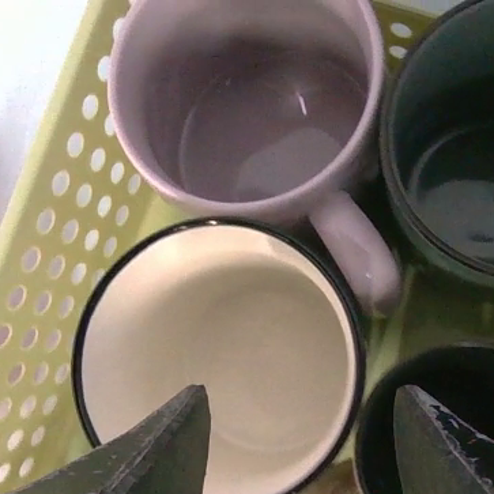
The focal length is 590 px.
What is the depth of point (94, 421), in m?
0.177
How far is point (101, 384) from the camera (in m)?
0.181
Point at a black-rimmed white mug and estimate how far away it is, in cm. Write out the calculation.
Pixel: (222, 312)
Endpoints: (100, 283), (345, 437)
Size in pixels = sqrt((345 - 100)^2 + (437 - 283)^2) = 289 px
True size ≈ 8.8 cm
Depth = focal length * true size / size in pixels = 590 * 8.8 / 289 = 18.0 cm
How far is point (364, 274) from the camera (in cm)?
19.0
